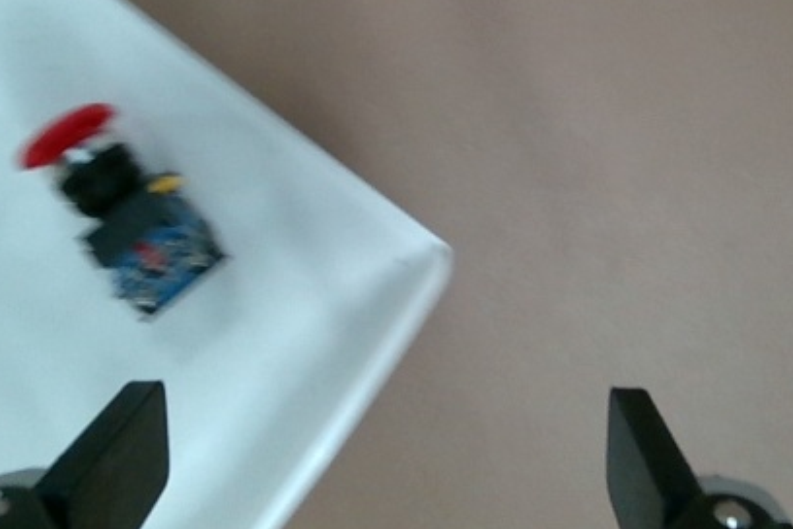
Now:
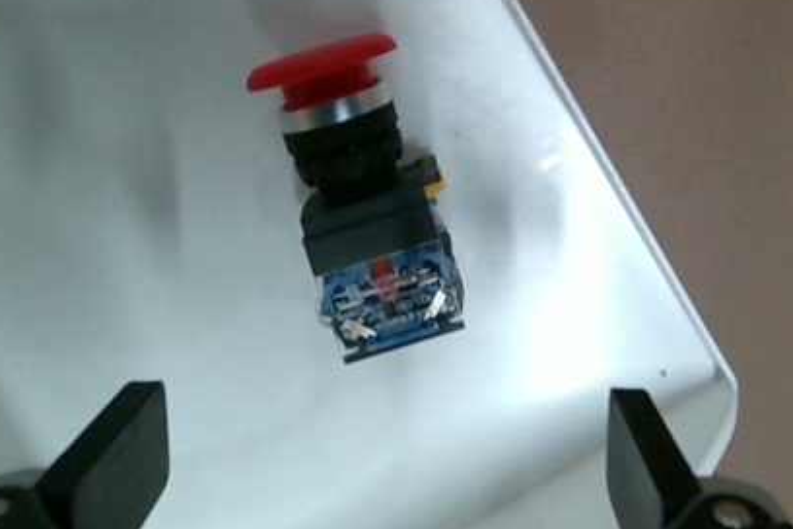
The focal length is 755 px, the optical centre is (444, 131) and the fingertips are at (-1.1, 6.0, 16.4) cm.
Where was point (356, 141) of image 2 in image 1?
[95, 170]
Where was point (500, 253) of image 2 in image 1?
[245, 215]
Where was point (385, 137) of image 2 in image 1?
[119, 162]
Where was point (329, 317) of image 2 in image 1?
[125, 295]
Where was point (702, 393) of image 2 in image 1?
[429, 263]
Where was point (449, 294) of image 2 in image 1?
[199, 251]
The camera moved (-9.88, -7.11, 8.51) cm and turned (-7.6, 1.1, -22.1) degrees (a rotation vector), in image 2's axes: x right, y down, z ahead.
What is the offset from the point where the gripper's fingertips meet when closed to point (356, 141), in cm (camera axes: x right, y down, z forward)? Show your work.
Match in image 1: (95, 170)
Lens distortion: small
Corrected for the turn = (95, 170) rotated by (7.6, -1.1, 22.1) degrees = (103, -68)
Parallax in x = 103 - 356 = -253 px
Pixels from centre = 103 - 444 = -341 px
Depth = (focal length * move right - pixels from centre * move ahead) / parallax = (755 * (-9.88) - (-341) * 8.51) / (-253) = (-7459.4 - (-2901.91)) / (-253) = -4557.49 / (-253) = 18.0 cm
Right of the camera = (x - centre x) * depth / focal length = (356 - 444) * 18.0 / 755 = -2.1 cm
Down from the camera = (y - centre y) * depth / focal length = (141 - 131) * 18.0 / 755 = 0.2 cm
From the fingertips = (right, down, depth) - fingertips = (-2.1, 0.2, 18.0) - (-1.1, 6.0, 16.4) = (-1.0, -5.8, 1.6) cm
Between the fingers? no
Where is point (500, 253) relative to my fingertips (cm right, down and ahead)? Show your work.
Match in image 1: (245, 215)
Lens distortion: small
Corrected for the turn = (245, 215) rotated by (7.6, -1.1, 22.1) degrees = (232, 33)
Parallax in x = 232 - 500 = -268 px
Pixels from centre = 232 - 444 = -212 px
Depth = (focal length * move right - pixels from centre * move ahead) / parallax = (755 * (-9.88) - (-212) * 8.51) / (-268) = (-7459.4 - (-1804.12)) / (-268) = -5655.28 / (-268) = 21.1 cm
Right of the camera = (x - centre x) * depth / focal length = (500 - 444) * 21.1 / 755 = 1.6 cm
Down from the camera = (y - centre y) * depth / focal length = (253 - 131) * 21.1 / 755 = 3.4 cm
From the fingertips = (right, down, depth) - fingertips = (1.6, 3.4, 21.1) - (-1.1, 6.0, 16.4) = (2.7, -2.6, 4.7) cm
Between the fingers? no
